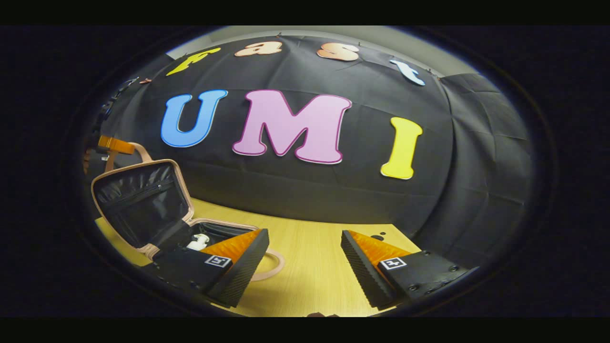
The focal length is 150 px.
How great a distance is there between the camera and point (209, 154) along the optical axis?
0.441 m

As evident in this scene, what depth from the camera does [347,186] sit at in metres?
0.487

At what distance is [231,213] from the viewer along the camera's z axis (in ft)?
1.719

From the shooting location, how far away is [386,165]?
1.493 feet

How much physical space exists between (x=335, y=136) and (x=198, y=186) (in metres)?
0.616

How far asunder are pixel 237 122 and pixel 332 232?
55.1 cm

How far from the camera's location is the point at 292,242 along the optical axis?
1.375 feet

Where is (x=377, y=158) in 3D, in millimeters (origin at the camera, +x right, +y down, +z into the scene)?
(249, -94, 447)

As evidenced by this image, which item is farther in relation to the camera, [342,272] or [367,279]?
[342,272]

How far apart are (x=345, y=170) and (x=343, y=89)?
0.320 metres

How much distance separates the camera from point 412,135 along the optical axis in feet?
1.342

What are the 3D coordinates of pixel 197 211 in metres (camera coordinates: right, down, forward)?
(-0.463, 0.140, 0.468)

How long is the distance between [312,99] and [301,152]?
0.655 ft

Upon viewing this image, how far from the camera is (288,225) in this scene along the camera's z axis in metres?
0.516

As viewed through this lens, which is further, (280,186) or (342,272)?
(280,186)

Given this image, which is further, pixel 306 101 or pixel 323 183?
pixel 323 183

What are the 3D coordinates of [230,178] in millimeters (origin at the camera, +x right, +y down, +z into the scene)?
(-275, -19, 482)

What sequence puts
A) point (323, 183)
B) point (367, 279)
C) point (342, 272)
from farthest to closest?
point (323, 183), point (342, 272), point (367, 279)

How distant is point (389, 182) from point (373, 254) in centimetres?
48.2

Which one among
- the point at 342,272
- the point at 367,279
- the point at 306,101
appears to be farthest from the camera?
the point at 306,101

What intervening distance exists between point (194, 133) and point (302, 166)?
47.6cm

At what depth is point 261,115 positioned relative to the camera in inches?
15.31

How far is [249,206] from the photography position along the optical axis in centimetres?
53.9
